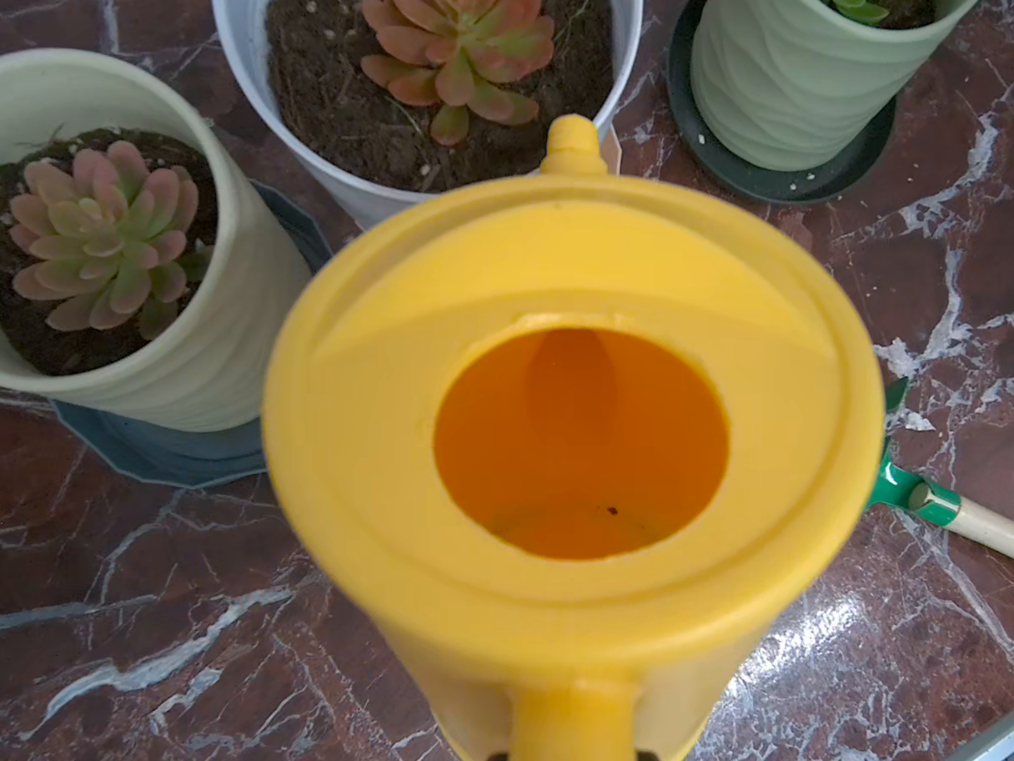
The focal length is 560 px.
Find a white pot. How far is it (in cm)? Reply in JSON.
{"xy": [193, 381], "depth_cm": 20.1}
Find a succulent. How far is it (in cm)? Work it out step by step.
Location: (459, 27)
Opposite edges: (366, 56), (551, 56)
Span in pixels = 551 − 366 = 185 px
Real span ≈ 6.3 cm
Distance from the camera = focal length × real span ÷ span in pixels = 560 × 6.3 ÷ 185 = 19.1 cm
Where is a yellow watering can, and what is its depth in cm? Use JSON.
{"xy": [515, 319], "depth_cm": 8.8}
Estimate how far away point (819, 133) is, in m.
0.271
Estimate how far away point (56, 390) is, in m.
0.169
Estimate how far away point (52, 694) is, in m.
0.251
